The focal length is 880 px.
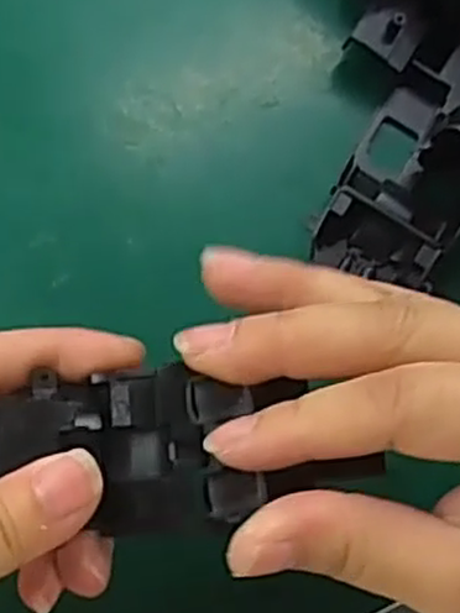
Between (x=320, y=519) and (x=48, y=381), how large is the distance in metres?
0.079

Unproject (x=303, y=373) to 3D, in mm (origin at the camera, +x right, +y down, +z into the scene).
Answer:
(17, 16, 201)

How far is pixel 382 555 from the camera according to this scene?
189 mm

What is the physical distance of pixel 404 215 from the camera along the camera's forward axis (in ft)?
0.939

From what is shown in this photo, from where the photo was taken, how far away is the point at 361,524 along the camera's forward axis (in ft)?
0.623

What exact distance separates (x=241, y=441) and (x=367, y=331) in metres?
0.038

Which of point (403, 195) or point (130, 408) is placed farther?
point (403, 195)

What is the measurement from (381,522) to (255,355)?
0.155 feet

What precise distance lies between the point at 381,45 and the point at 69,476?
180mm

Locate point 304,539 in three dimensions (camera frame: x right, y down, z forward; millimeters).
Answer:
(16, 51, 187)

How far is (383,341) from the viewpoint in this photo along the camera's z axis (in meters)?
0.197

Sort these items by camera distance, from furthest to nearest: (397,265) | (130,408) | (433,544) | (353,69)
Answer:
1. (353,69)
2. (397,265)
3. (130,408)
4. (433,544)

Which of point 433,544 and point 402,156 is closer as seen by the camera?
point 433,544

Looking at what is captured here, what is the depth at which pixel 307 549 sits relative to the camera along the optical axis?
0.616ft

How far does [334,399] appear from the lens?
0.637 ft

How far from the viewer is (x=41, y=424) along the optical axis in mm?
213

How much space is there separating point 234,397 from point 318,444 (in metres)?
0.030

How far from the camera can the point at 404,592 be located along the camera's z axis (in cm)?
19.0

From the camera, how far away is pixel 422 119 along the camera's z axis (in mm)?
305

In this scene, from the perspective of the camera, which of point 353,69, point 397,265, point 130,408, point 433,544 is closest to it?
point 433,544

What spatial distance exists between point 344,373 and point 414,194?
11.8 cm

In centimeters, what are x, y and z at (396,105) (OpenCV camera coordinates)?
(5.7, -6.7, 31.0)

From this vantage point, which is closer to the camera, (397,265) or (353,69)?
(397,265)
